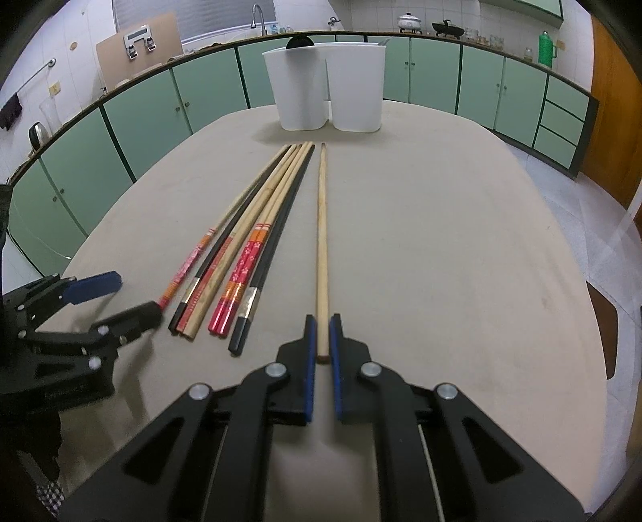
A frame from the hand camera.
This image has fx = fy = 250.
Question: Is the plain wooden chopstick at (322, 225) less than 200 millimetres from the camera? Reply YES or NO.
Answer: YES

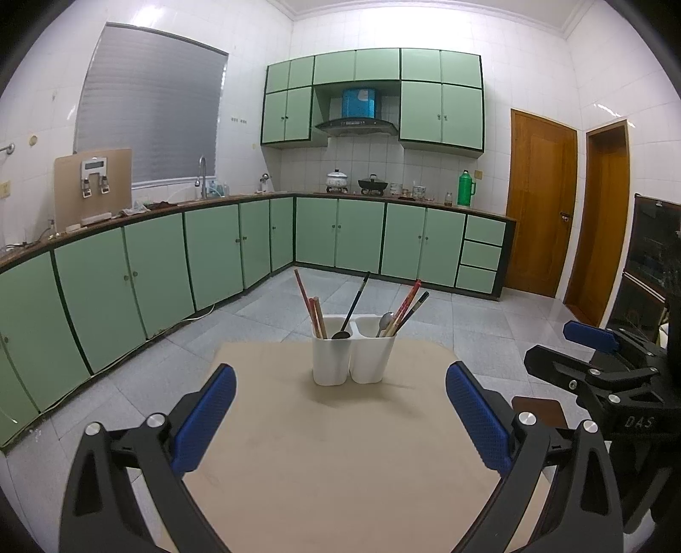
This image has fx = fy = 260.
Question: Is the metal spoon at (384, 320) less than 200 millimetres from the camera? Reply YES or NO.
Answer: NO

